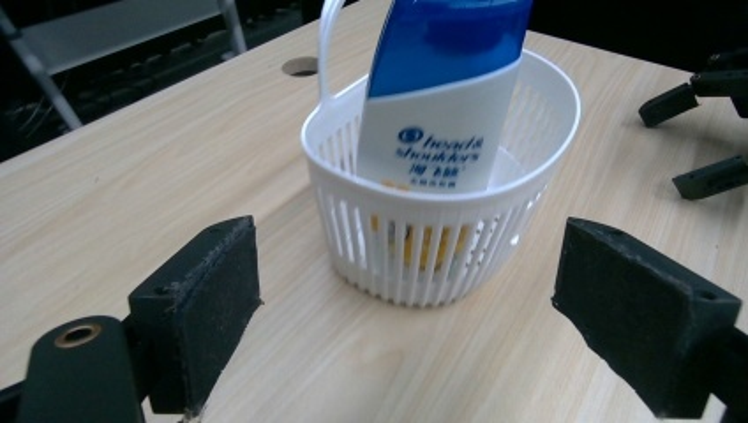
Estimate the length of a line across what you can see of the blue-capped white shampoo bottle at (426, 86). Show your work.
Real span ≈ 5.1 cm
Edges: (370, 76), (509, 102)
Apparent span = sqrt((509 - 370)^2 + (102 - 76)^2) = 141 px
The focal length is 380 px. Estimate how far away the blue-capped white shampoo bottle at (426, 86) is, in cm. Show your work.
Depth = focal length * real span / apparent span = 380 * 5.1 / 141 = 13.7 cm
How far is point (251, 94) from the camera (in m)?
0.396
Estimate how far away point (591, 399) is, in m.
0.195
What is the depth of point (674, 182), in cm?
28.3
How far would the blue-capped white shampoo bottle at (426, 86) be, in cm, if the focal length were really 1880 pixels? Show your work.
Depth = focal length * real span / apparent span = 1880 * 5.1 / 141 = 68.0 cm
